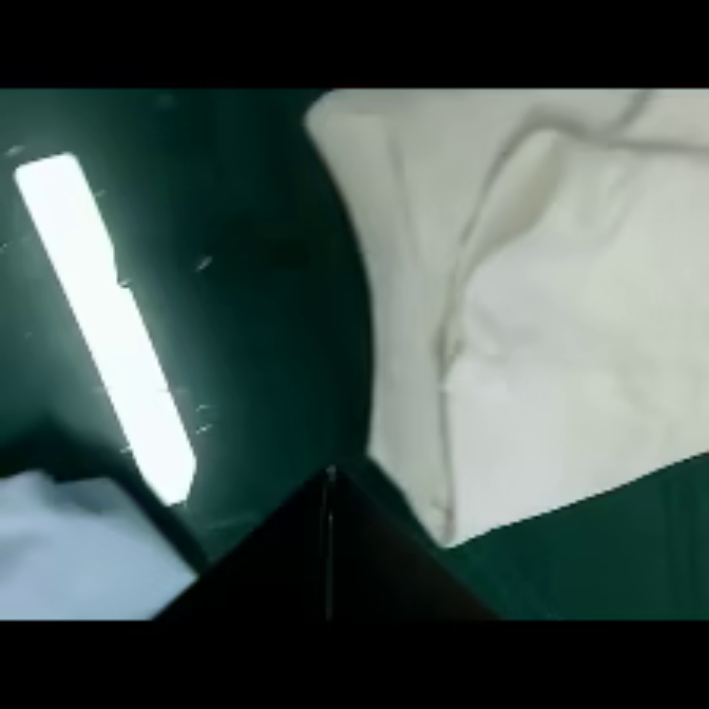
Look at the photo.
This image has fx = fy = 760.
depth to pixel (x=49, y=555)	29.3 centimeters
